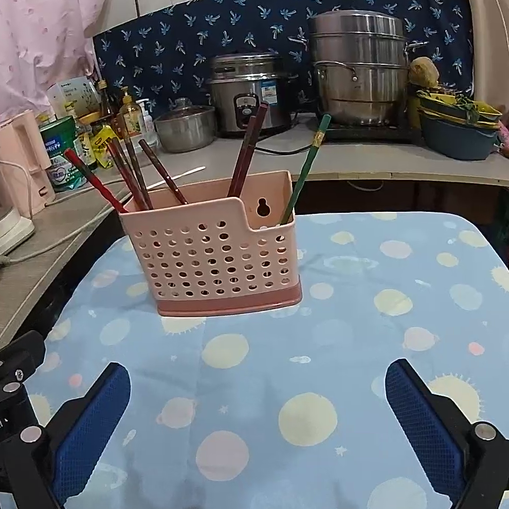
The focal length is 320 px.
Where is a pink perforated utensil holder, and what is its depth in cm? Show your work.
Location: (215, 255)
Edges: (138, 258), (295, 237)
Size in the image = sqrt((295 - 138)^2 + (258 - 237)^2) = 158 px
Actual size ≈ 17.8 cm
Depth = focal length * actual size / size in the image = 320 * 17.8 / 158 = 36.1 cm
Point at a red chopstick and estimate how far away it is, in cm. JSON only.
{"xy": [69, 153], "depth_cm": 24.8}
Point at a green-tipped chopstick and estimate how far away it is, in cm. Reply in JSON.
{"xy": [326, 119], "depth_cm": 30.6}
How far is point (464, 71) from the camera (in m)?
0.75
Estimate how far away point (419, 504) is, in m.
0.18
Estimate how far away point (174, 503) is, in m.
0.21
